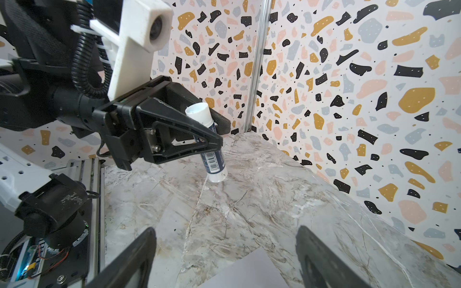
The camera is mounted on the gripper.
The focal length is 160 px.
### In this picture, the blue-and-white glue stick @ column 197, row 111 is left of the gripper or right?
Left

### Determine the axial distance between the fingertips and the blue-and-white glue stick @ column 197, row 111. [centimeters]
8.9 centimeters

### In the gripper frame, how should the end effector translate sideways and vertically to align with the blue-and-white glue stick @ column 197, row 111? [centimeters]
Left by 2.6 centimeters, up by 4.3 centimeters

